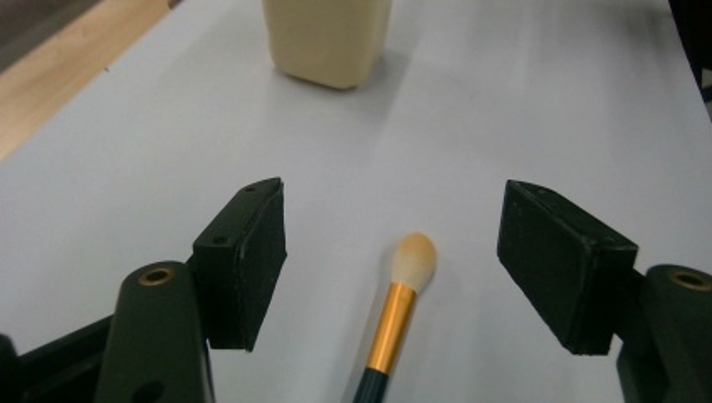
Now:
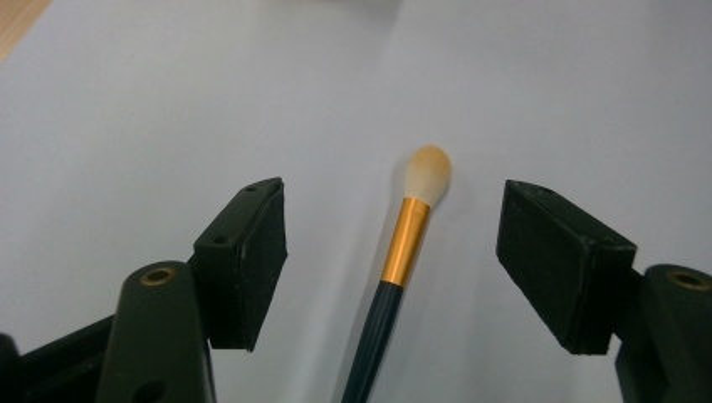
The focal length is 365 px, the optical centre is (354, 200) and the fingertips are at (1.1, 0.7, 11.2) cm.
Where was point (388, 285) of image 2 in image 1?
[373, 373]
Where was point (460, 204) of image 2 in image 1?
[446, 291]
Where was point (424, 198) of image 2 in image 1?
[410, 284]
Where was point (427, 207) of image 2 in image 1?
[413, 292]
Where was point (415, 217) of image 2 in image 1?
[402, 302]
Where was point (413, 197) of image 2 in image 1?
[400, 282]
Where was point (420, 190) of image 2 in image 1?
[407, 276]
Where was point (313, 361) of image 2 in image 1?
out of view
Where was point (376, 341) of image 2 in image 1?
out of view
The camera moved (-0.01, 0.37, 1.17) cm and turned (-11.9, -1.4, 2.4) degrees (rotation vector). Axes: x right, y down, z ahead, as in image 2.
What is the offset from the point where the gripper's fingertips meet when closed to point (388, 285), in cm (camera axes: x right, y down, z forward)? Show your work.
Same point in image 1: (373, 373)
Lens distortion: small
Corrected for the turn = (373, 373) rotated by (11.9, 1.4, -2.4) degrees = (386, 287)
Parallax in x = 386 - 388 = -2 px, too small to triangulate
Depth: about 17.6 cm
Right of the camera = (x - centre x) * depth / focal length = (388 - 354) * 17.6 / 365 = 1.6 cm
Down from the camera = (y - centre y) * depth / focal length = (285 - 200) * 17.6 / 365 = 4.1 cm
From the fingertips = (right, down, depth) - fingertips = (1.6, 4.1, 17.6) - (1.1, 0.7, 11.2) = (0.5, 3.4, 6.4) cm
Between the fingers? no
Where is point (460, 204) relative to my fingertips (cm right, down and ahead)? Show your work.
Same point in image 1: (446, 291)
Lens distortion: small
Corrected for the turn = (446, 291) rotated by (11.9, 1.4, -2.4) degrees = (455, 210)
Parallax in y = 210 - 204 = 6 px, too small to triangulate
Depth: about 20.6 cm
Right of the camera = (x - centre x) * depth / focal length = (460 - 354) * 20.6 / 365 = 6.0 cm
Down from the camera = (y - centre y) * depth / focal length = (204 - 200) * 20.6 / 365 = 0.2 cm
From the fingertips = (right, down, depth) - fingertips = (6.0, 0.2, 20.6) - (1.1, 0.7, 11.2) = (4.9, -0.5, 9.4) cm
Between the fingers? no
